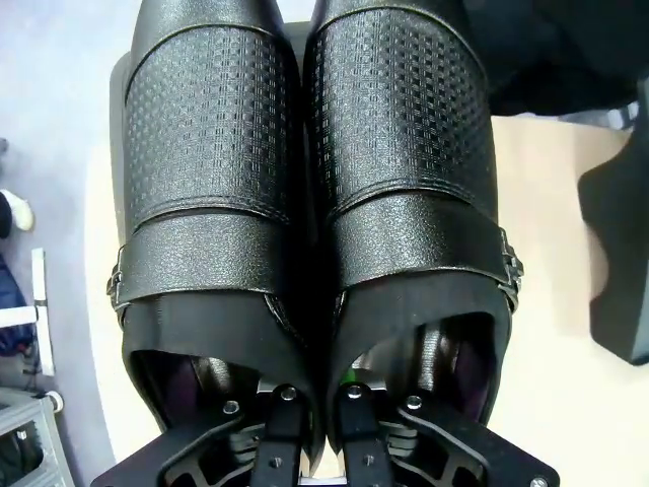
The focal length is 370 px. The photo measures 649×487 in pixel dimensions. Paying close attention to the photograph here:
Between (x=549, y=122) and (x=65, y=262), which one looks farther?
(x=65, y=262)

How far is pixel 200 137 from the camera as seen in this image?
0.376 feet

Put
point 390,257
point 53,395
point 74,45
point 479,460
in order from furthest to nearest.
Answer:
1. point 74,45
2. point 53,395
3. point 390,257
4. point 479,460

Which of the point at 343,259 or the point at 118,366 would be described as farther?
the point at 118,366

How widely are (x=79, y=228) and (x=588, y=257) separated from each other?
155.9 centimetres

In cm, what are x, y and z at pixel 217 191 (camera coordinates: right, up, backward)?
(-3.3, 1.8, -11.1)

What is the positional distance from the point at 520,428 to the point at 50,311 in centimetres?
160.8

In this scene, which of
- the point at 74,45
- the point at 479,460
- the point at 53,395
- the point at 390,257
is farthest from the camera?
the point at 74,45

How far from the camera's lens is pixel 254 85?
122mm

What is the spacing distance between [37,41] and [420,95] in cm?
222.0

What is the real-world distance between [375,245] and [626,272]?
0.28 meters

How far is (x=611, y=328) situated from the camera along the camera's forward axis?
0.26 meters

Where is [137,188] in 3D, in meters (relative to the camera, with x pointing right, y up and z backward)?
(-0.066, 0.022, -0.118)

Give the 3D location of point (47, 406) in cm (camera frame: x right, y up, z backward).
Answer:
(-108.6, -61.7, -105.5)

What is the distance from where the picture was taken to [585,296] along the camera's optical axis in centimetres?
29.5

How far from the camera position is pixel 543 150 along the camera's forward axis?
304 millimetres

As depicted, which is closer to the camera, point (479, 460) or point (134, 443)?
point (479, 460)

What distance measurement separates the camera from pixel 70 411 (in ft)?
3.87

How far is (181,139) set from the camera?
115 millimetres

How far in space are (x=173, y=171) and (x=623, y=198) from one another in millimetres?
334

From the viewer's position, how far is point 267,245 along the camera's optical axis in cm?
11.2

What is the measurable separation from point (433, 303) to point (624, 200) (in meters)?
0.27

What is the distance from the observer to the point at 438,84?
0.395 ft
